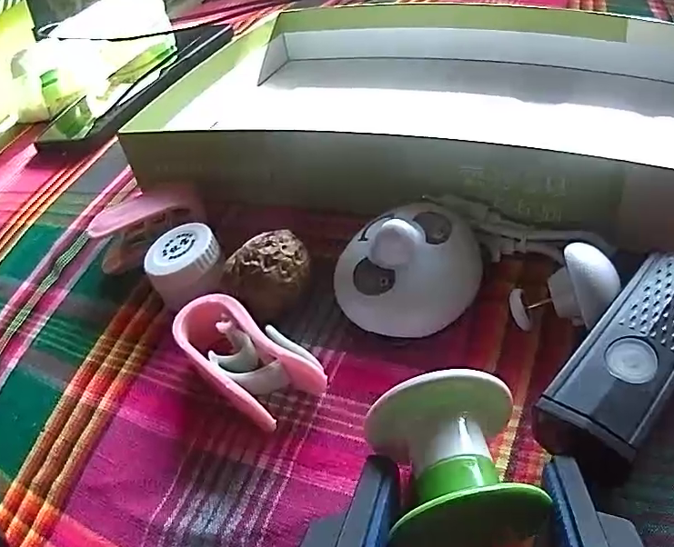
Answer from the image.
Operator: What's the depth of the open cardboard box located at <431, 175> in this frame? A rough figure will do. Say it as you would aloud.
Robot: one hundred seventy-nine millimetres
Operator: Which is closer to the camera if you compare the white cap located at <185, 259> and the white dome located at <404, 276>?
Robot: the white dome
Operator: Say whether the black remote located at <638, 358> sits closer to the lens than the spot at <289, 240> does. True or false?
Robot: true
Operator: hey which is further back, the spot at <25, 263> or the green-and-white spool located at <458, 439>
Robot: the spot at <25, 263>
Operator: How far is the open cardboard box located at <431, 175> located from the white cap located at <185, 259>? A rough figure will do. Say it as you would aloud.
Robot: eighty-five millimetres
Operator: Judging from the image, how far is the white dome located at <404, 276> from the green-and-white spool located at <458, 439>? A rough figure will do. Say it as you would aloud.
Robot: sixty millimetres
